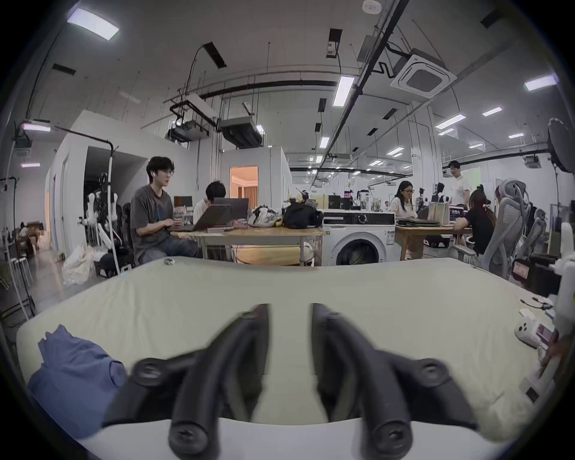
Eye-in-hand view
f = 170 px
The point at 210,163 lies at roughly 521 centimeters from the camera.
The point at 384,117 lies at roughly 576 centimeters from the camera.
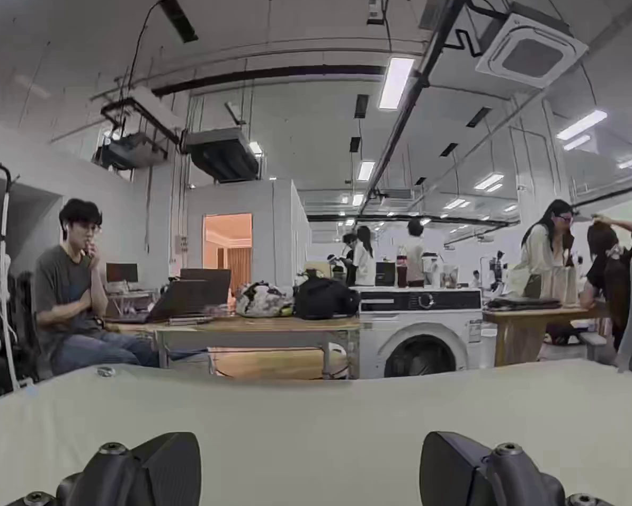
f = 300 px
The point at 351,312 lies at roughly 122 centimeters from the camera.
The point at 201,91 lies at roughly 554 centimeters from the camera.
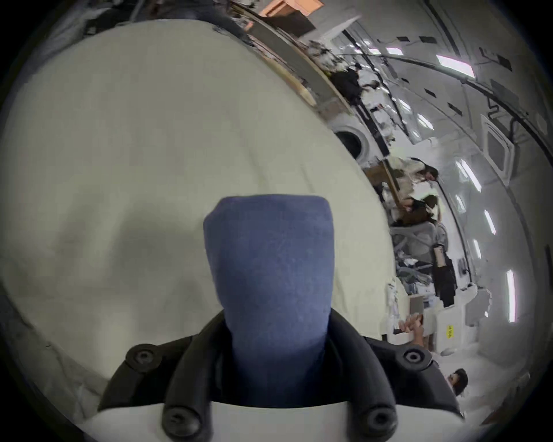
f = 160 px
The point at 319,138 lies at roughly 61 centimeters from the camera.
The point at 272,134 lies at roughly 36 centimeters from the camera.
